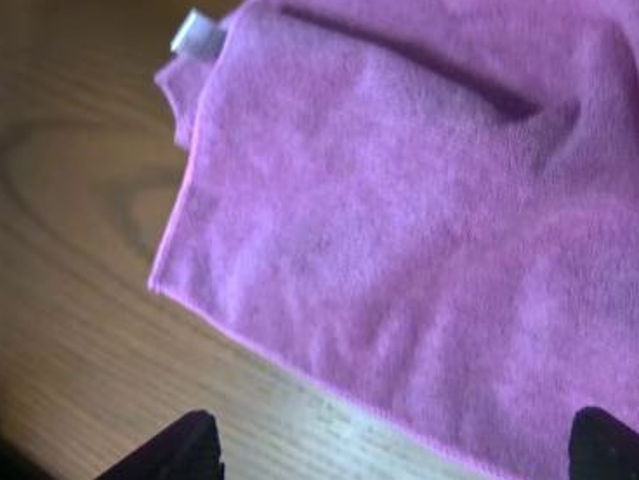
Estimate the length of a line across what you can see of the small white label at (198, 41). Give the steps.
True size: about 1.9 cm
Opposite edges: (190, 55), (211, 19)
Size in the image = sqrt((211 - 190)^2 + (55 - 19)^2) = 42 px
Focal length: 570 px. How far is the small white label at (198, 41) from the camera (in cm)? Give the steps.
Distance from the camera = focal length * true size / size in the image = 570 * 1.9 / 42 = 25.8 cm
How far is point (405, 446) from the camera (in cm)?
23.8
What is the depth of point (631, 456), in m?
0.073
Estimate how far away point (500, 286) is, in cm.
22.5
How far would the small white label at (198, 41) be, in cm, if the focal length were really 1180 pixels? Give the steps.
Distance from the camera = focal length * true size / size in the image = 1180 * 1.9 / 42 = 53.4 cm
